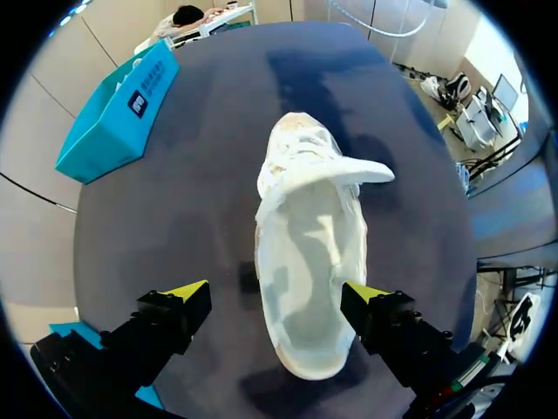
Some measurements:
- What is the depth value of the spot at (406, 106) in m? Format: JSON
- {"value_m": 0.27}
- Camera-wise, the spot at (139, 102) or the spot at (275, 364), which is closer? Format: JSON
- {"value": "spot at (275, 364)"}
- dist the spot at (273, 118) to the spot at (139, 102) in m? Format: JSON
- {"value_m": 0.30}
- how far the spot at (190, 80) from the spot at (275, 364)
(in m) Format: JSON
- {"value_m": 0.62}
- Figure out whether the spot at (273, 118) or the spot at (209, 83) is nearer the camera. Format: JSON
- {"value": "spot at (273, 118)"}
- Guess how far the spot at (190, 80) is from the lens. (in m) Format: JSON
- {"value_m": 0.36}
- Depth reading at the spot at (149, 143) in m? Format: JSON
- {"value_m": 0.31}
